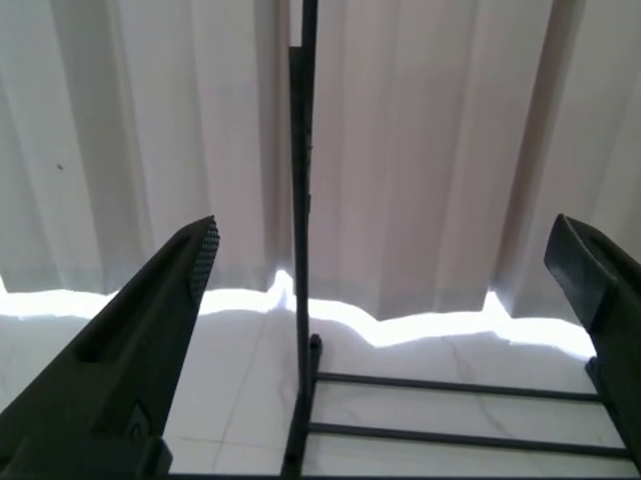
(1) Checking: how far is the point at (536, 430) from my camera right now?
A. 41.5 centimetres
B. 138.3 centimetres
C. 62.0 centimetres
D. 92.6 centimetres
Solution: D
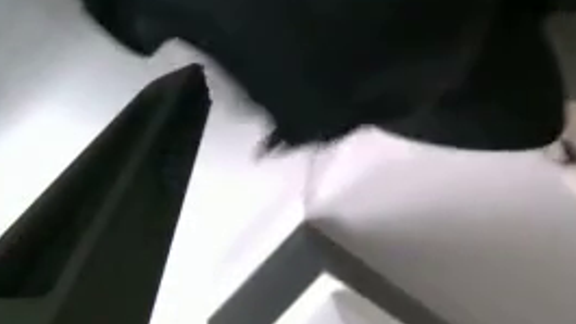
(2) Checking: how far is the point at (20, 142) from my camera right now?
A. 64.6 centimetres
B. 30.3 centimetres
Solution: A
